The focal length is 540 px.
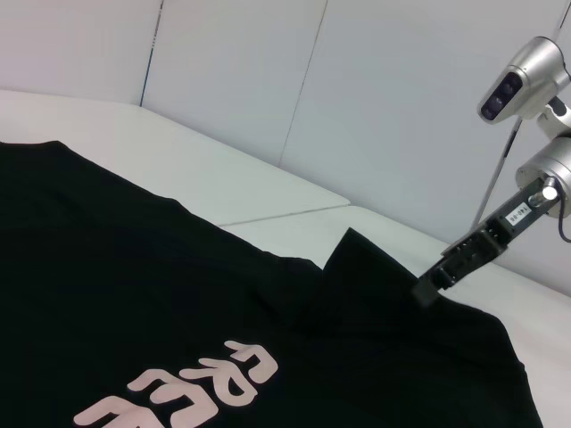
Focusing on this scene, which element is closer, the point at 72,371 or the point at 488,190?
the point at 72,371

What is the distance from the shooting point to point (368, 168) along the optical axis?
3.065 feet

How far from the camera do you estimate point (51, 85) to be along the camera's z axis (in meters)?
1.007

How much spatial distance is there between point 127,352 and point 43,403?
6.8 centimetres

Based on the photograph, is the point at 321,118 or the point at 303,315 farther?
the point at 321,118

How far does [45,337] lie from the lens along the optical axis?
0.342 m

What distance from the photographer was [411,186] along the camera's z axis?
89.8cm

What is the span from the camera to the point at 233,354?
38.4cm

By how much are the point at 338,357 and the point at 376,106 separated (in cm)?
58.3

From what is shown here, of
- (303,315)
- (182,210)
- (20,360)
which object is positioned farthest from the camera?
(182,210)

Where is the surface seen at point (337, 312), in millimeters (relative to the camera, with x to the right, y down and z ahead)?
(49, 80, 457)

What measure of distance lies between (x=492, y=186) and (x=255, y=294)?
50.0 cm

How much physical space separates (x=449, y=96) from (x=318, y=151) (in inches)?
9.62

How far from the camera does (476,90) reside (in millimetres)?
824

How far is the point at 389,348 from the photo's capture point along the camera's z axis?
45.5cm

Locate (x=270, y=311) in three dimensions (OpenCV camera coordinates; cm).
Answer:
(-0.7, 8.1, 46.4)

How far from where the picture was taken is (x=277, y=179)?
932 mm

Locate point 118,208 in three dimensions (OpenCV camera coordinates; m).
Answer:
(-0.171, -0.010, 0.578)

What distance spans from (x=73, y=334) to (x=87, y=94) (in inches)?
32.45

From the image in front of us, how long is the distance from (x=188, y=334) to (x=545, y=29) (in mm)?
671

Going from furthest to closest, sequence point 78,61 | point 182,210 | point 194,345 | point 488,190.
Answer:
point 78,61 → point 488,190 → point 182,210 → point 194,345

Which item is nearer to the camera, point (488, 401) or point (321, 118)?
point (488, 401)

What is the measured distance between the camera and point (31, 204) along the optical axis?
20.51 inches
